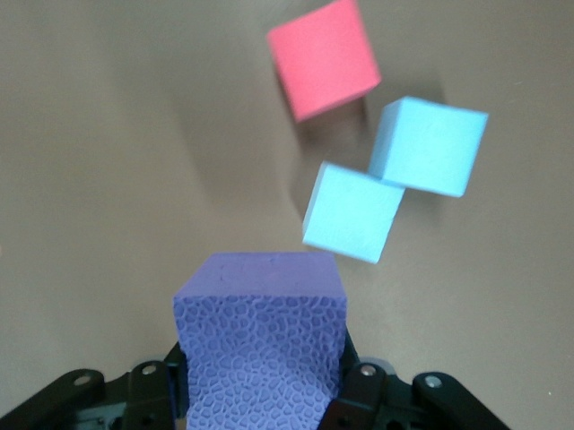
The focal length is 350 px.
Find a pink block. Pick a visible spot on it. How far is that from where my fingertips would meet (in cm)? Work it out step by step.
Where the fingertips would meet: at (268, 350), depth ≈ 16.4 cm
Pink block: at (321, 53), depth ≈ 23.7 cm
Forward = object depth − fingertip depth = 23.7 − 16.4 = 7.3 cm
Right of the fingertips ≈ 3.2 cm
Down from the fingertips ≈ -17.6 cm
Straight-line distance = √(forward² + right² + down²) = √(7.3² + 3.2² + (-17.6)²) = 19.3 cm
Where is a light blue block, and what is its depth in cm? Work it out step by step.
Position in the image: (427, 143)
Opposite edges: (418, 188), (436, 103)
Span in the image = √((436 − 418)² + (188 − 103)²) = 87 px
Actual span ≈ 6.0 cm
Distance = focal length × actual span / span in the image = 350 × 6.0 / 87 = 24.1 cm
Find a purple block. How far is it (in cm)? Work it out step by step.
Position in the image: (260, 317)
Opposite edges: (180, 341), (344, 340)
Span in the image = √((344 − 180)² + (341 − 340)²) = 164 px
Actual span ≈ 5.9 cm
Distance = focal length × actual span / span in the image = 350 × 5.9 / 164 = 12.6 cm
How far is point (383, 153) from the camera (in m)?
0.266
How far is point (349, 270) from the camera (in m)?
0.329
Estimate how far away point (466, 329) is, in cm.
33.7
